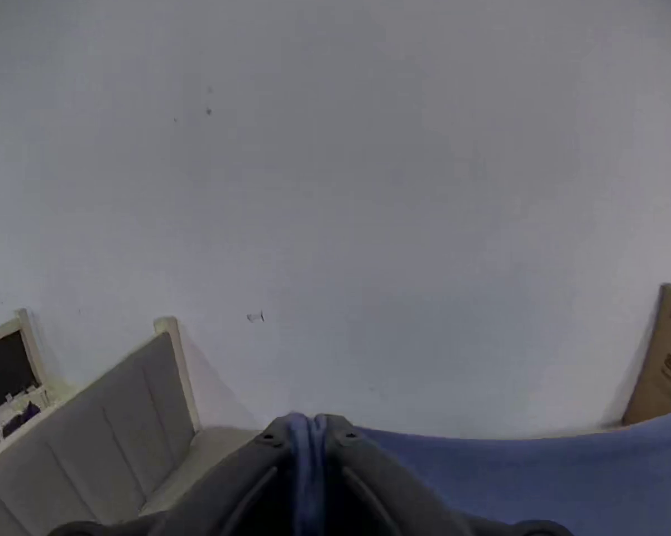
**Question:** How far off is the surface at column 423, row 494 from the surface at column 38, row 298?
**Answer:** About 150.8 centimeters apart.

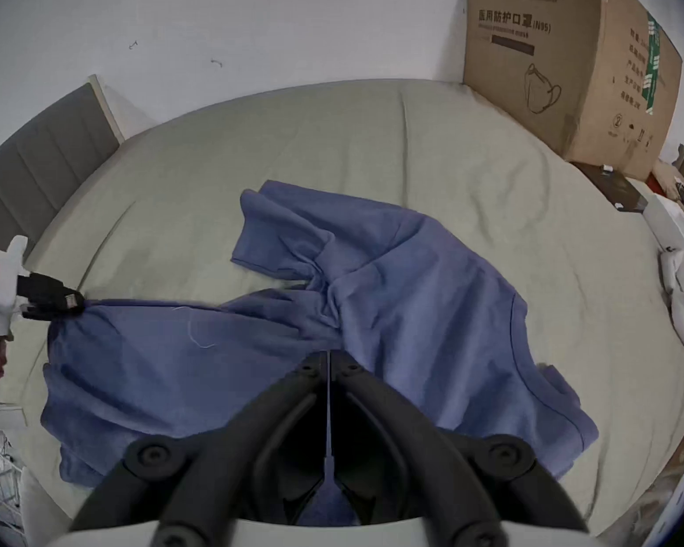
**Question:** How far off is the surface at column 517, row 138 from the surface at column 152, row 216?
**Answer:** About 72.0 centimeters apart.

